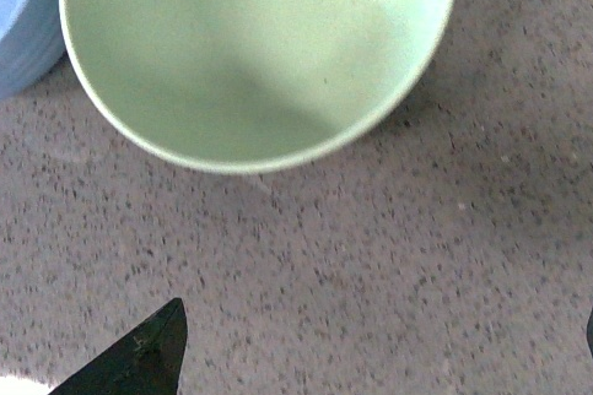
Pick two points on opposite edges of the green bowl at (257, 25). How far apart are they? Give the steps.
Physical span: about 12.6 cm
Opposite edges: (65, 38), (441, 38)
Span in pixels = 441 - 65 = 376 px
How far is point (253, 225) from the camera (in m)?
0.211
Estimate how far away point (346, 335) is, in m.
0.201
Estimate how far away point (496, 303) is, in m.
0.194
